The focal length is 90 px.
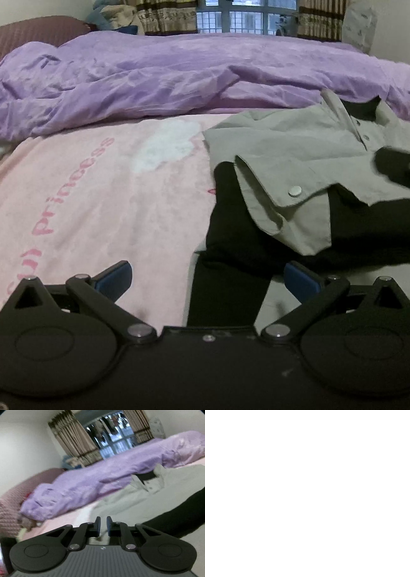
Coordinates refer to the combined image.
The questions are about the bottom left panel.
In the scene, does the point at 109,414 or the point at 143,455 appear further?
the point at 109,414

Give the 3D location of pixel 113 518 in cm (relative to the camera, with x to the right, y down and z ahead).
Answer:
(3.8, 7.9, 31.7)

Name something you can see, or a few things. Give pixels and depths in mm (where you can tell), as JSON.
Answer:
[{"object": "black sleeve band", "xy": [179, 516]}, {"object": "window", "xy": [115, 439]}, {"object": "jacket", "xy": [140, 500], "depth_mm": 330}]

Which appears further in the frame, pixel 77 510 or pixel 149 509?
pixel 77 510

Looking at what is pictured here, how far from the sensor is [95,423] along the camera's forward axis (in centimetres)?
229.8

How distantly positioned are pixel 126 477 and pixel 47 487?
0.856m

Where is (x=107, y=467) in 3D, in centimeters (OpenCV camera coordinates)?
(4.0, -22.1, 72.0)

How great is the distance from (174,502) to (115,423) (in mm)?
3103

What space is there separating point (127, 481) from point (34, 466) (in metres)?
1.956

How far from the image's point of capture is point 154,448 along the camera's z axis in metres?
0.553

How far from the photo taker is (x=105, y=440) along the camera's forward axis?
2984 mm

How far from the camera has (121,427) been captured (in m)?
2.600

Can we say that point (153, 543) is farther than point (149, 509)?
No

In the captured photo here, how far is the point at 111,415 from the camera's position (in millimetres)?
2154

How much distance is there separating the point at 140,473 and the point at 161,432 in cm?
217.4

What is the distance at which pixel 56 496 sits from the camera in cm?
77.0

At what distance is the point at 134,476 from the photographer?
0.430 metres

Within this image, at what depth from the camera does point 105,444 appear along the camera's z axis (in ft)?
10.139
